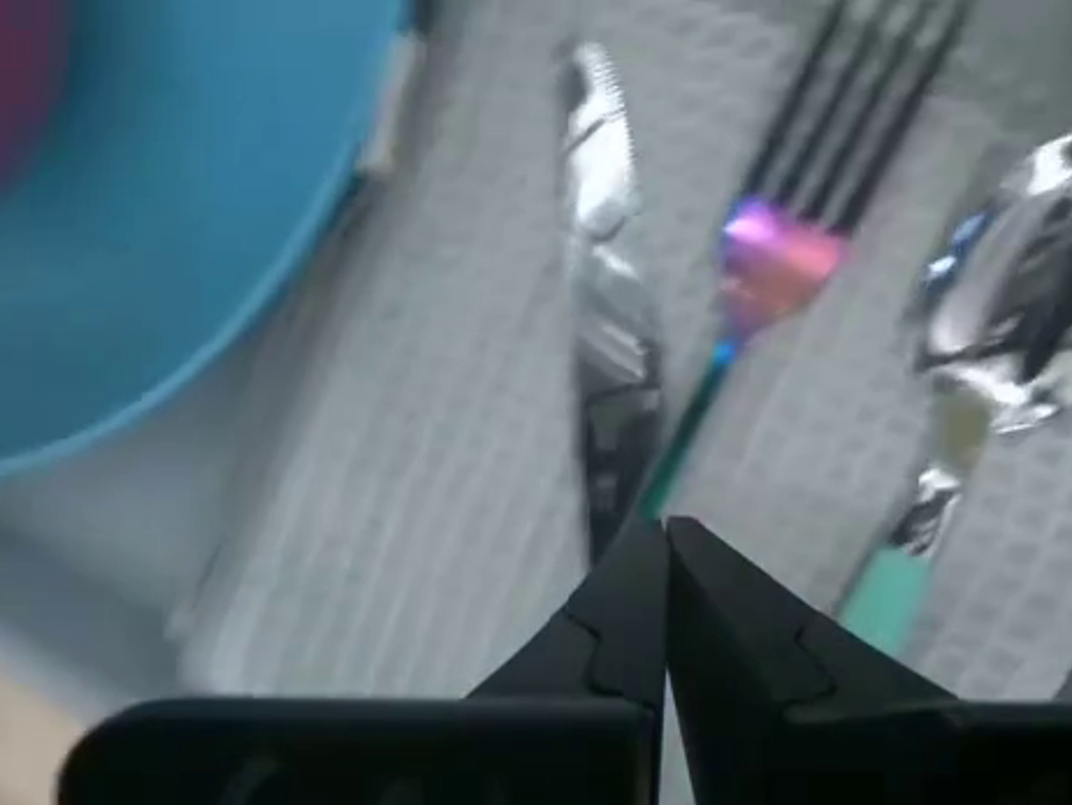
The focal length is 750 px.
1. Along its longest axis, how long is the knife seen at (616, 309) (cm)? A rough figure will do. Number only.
10
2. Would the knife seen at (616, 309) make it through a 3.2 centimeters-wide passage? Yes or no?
yes
